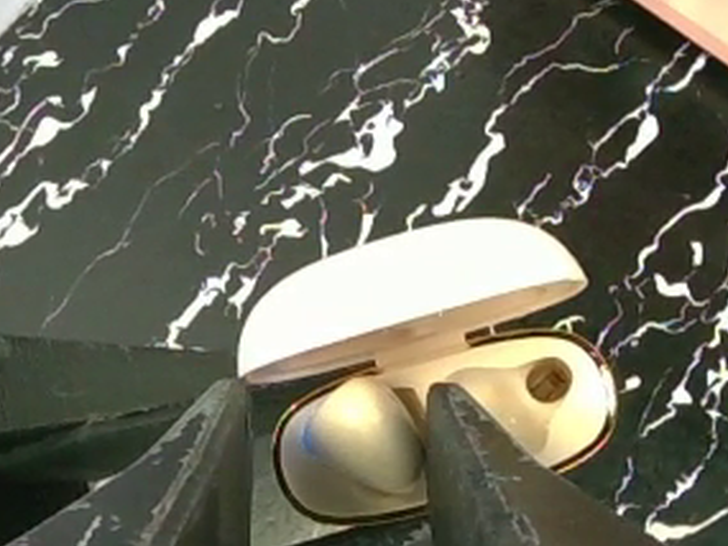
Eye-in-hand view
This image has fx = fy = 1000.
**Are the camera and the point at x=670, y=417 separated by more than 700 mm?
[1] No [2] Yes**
1

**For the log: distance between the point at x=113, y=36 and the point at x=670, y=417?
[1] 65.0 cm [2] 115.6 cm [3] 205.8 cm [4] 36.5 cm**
4

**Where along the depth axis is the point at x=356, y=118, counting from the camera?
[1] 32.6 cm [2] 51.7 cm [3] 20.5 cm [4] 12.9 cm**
2

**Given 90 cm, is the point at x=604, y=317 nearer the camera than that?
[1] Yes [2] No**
1

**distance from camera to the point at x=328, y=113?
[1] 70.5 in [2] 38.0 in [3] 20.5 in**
3

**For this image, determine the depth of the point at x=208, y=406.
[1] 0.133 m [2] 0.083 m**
1

